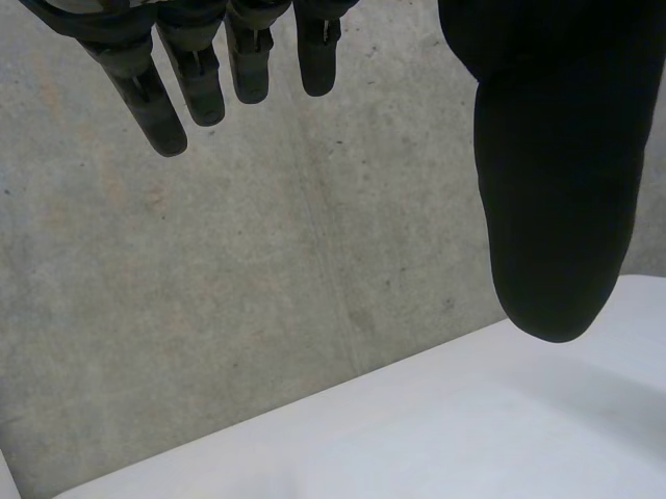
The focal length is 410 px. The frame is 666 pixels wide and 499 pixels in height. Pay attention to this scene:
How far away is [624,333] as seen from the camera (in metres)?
0.645

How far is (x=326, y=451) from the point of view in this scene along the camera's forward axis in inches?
22.38

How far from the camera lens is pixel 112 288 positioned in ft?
2.112

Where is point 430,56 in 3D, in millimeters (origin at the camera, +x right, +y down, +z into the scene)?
(181, -370, 764)

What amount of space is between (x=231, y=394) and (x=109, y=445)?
20.4 cm

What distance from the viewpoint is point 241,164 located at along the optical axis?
0.685m

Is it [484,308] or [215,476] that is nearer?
[215,476]

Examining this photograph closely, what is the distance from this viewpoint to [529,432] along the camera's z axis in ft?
1.608

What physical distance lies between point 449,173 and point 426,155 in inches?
2.31

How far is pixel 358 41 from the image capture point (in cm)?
72.5

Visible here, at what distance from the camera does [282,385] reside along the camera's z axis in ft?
2.385

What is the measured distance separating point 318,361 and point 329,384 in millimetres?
49

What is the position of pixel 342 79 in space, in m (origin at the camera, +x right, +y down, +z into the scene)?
(0.016, -0.308, 0.722)

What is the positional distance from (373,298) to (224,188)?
0.331 meters

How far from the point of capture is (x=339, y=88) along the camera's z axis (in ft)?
2.367

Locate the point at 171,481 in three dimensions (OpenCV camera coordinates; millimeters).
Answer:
(-238, 335, 592)

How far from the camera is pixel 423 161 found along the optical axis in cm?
77.4

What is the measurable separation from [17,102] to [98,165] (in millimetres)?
136

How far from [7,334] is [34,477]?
23.0cm
